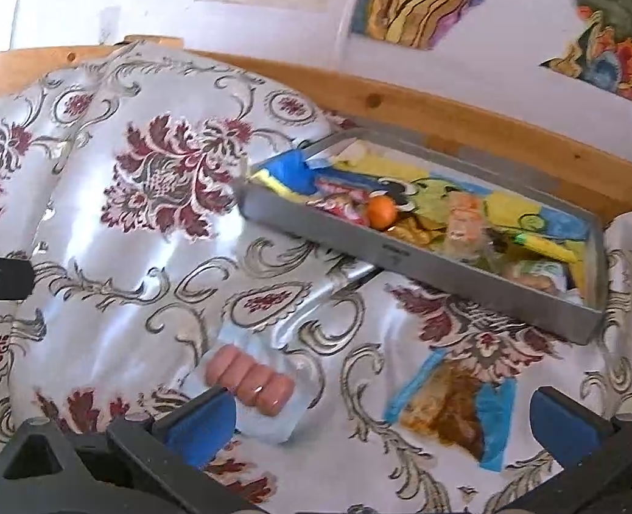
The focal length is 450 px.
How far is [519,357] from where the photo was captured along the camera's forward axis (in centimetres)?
32.1

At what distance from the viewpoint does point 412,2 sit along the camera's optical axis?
600mm

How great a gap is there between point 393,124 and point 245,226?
0.273 metres

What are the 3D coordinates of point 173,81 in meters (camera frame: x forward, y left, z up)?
(0.522, 0.184, 0.218)

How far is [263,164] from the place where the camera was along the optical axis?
18.85 inches

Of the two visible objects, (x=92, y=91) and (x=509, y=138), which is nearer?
(x=92, y=91)

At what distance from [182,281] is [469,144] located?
1.330ft

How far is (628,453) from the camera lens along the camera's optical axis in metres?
0.063

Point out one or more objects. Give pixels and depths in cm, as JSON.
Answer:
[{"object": "shallow grey metal tray", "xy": [439, 276], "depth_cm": 37.7}, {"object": "pale wooden rail", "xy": [500, 117], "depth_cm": 54.7}]

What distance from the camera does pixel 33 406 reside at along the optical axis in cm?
23.3

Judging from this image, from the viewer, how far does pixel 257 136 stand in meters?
0.514

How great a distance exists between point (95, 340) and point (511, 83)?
60.8cm

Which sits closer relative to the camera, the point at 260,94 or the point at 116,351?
the point at 116,351

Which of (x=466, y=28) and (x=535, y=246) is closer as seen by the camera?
(x=535, y=246)

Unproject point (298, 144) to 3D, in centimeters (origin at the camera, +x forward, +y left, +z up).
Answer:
(54.3, 2.4, 13.7)

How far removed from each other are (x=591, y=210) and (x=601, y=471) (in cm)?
57.2

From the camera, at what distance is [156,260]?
0.402 metres

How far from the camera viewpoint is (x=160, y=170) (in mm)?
464
